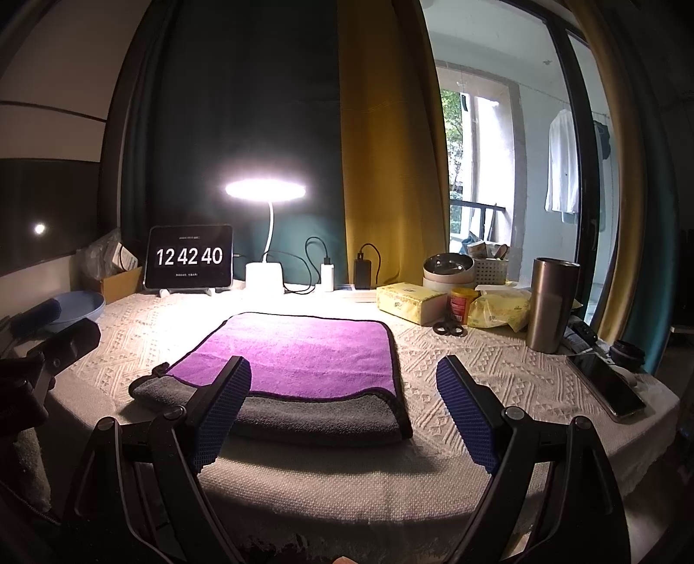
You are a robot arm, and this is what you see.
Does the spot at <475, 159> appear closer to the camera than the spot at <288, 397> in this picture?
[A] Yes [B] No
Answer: [B] No
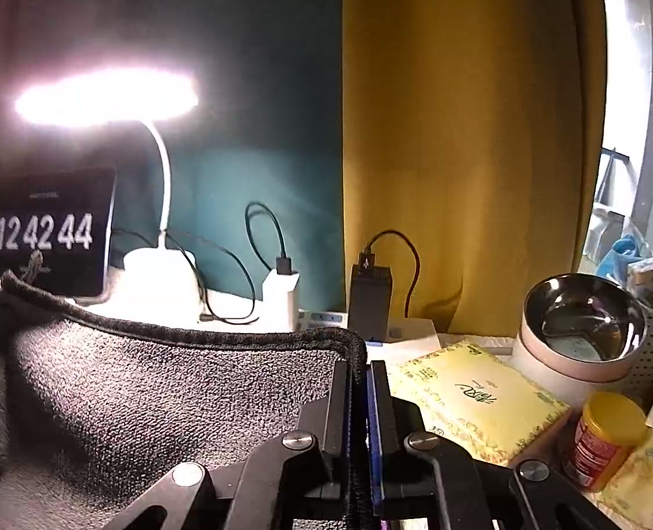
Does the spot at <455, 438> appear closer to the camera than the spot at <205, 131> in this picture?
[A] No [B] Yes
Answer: [B] Yes
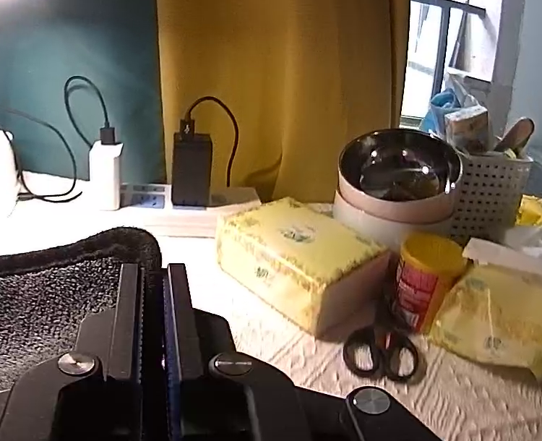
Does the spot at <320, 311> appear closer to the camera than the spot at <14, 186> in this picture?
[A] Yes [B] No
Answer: [A] Yes
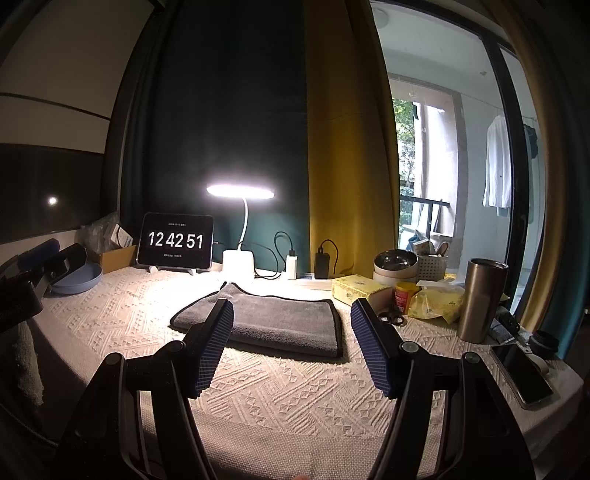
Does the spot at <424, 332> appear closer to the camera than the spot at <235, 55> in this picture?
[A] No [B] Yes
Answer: [B] Yes
